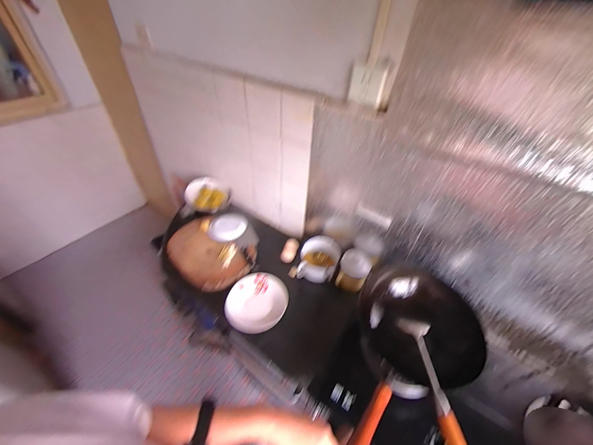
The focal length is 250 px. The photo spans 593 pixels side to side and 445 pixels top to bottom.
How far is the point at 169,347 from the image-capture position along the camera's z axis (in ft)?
4.604

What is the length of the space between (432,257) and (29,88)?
229.6 cm

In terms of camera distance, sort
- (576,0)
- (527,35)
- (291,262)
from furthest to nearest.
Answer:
(291,262)
(527,35)
(576,0)

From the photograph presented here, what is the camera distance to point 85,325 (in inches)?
56.96

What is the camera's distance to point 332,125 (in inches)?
28.27

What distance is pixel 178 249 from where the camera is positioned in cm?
93.9

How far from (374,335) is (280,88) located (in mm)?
762

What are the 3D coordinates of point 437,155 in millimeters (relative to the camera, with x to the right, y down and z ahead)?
(335, -158, 597)

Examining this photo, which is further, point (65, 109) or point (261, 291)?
point (65, 109)

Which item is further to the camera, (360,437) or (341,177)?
(341,177)

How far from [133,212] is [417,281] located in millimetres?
2261

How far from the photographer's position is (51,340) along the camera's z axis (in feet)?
4.306

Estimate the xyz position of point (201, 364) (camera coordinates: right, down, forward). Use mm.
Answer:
(-511, 768, 1355)

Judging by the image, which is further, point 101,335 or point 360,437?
point 101,335

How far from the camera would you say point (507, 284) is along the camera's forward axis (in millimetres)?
674

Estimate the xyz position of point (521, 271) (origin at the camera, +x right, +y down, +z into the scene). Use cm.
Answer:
(56.9, 12.5, 63.6)

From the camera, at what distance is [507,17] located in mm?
432

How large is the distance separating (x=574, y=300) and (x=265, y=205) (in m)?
0.972

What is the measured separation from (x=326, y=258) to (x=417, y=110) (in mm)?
584

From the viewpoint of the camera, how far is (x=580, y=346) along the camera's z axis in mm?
629

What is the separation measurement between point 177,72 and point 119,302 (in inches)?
54.40

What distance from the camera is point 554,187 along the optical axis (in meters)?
0.505

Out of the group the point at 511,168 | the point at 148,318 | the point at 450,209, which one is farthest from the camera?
the point at 148,318
